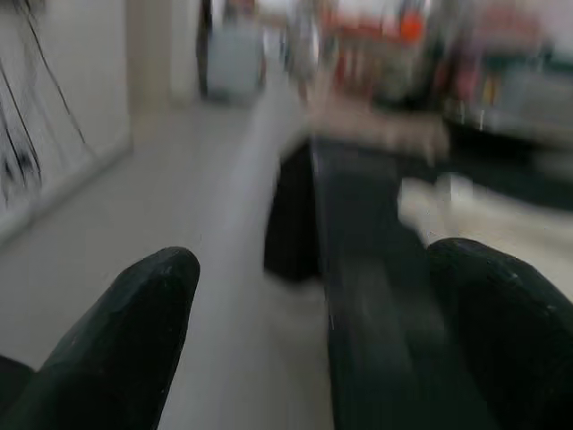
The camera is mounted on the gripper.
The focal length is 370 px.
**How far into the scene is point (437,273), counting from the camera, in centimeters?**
About 9.4 cm

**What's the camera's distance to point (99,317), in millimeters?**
About 66 mm

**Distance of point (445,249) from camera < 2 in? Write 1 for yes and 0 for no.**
0

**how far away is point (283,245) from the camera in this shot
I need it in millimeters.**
About 831 mm

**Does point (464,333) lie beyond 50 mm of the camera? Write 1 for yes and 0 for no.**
1

